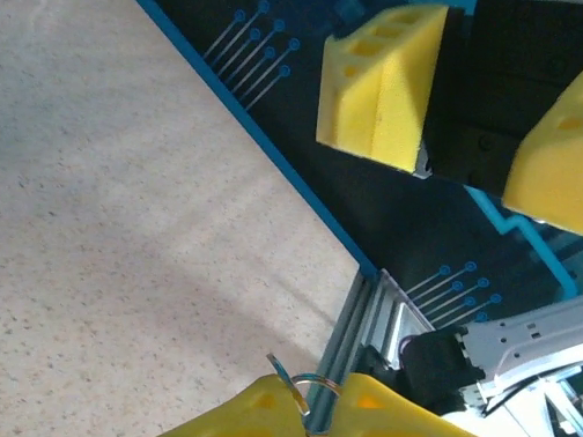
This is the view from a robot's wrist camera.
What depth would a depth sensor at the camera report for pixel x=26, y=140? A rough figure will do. 41 cm
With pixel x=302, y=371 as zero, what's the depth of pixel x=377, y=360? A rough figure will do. 11 cm
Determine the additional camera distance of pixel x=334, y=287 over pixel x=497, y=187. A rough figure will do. 49 cm
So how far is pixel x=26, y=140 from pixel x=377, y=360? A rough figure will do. 48 cm
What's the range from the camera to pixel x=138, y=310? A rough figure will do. 39 cm
